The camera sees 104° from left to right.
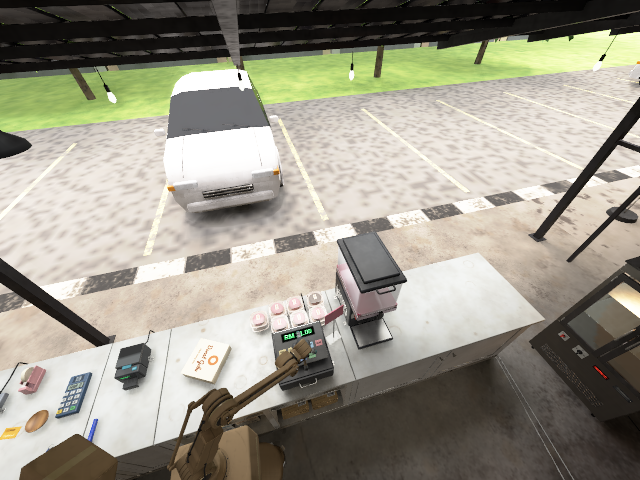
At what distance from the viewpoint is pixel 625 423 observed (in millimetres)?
2036

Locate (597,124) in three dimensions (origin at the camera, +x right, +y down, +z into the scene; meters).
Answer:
(7.103, -2.956, 6.461)

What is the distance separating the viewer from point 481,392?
2.218 meters

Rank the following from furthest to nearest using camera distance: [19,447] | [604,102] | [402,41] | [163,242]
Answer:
[604,102] → [163,242] → [402,41] → [19,447]

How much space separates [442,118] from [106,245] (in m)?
8.111

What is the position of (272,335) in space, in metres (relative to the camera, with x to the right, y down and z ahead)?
(-0.318, 0.639, 1.690)

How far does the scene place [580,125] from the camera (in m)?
6.441

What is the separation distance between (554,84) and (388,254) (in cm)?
1260.8

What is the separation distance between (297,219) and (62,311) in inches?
109.11

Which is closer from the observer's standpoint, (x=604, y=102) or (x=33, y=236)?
(x=33, y=236)

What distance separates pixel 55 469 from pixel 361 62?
52.538 feet

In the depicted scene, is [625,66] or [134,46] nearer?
[134,46]

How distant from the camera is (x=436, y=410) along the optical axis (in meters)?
2.130

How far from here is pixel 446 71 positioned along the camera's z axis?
11.108 m

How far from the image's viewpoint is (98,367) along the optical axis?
5.500 feet

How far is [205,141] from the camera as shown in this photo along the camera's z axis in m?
3.945

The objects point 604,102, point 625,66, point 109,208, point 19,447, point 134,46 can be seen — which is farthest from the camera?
point 625,66

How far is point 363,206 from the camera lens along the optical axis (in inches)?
165.62

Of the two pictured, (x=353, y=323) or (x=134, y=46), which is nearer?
(x=134, y=46)

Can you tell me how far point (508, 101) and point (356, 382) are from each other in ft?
32.761

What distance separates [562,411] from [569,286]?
5.082 ft

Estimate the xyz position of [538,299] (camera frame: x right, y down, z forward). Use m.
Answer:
(2.481, 0.676, 2.866)

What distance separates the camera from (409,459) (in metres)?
1.911
